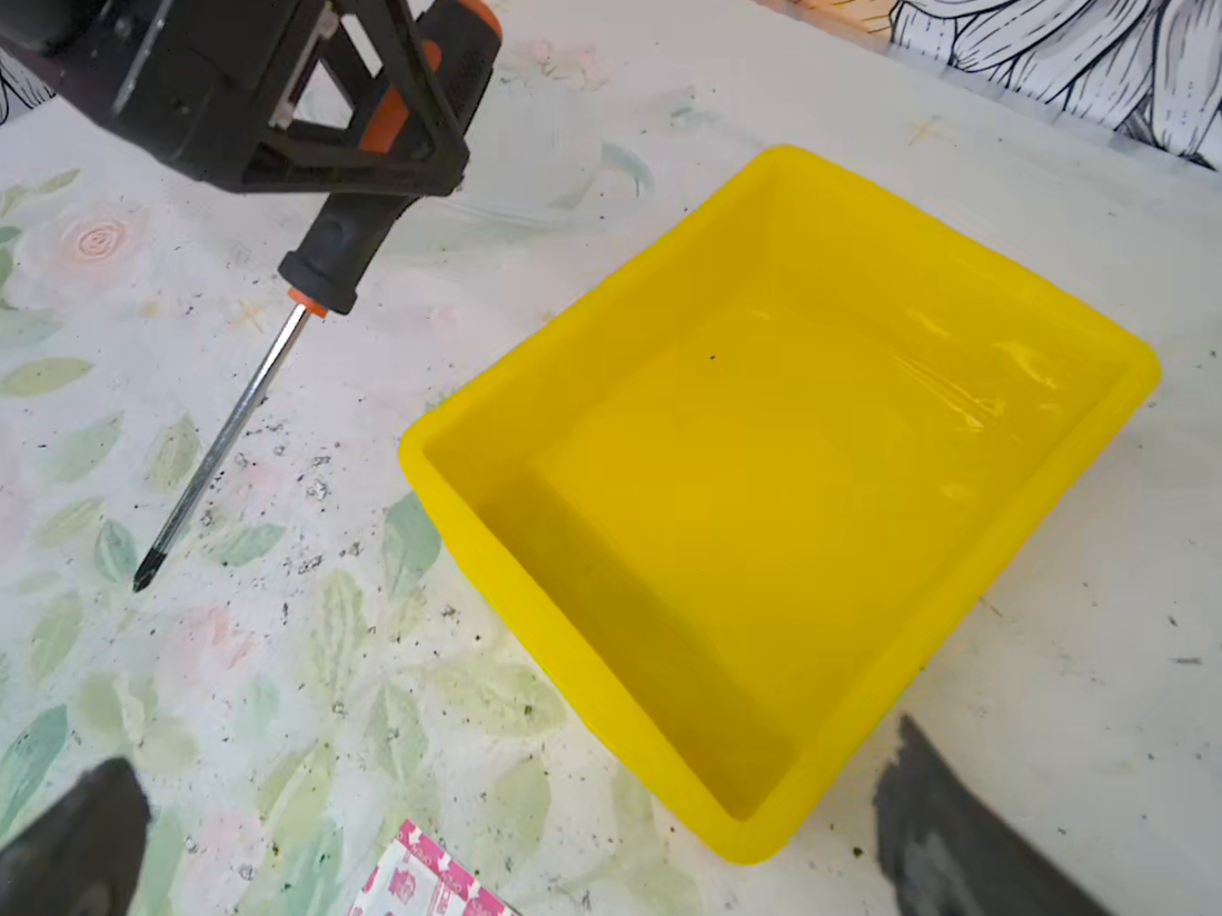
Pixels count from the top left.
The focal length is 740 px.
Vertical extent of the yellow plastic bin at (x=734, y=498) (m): 0.077
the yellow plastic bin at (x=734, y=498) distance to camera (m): 0.340
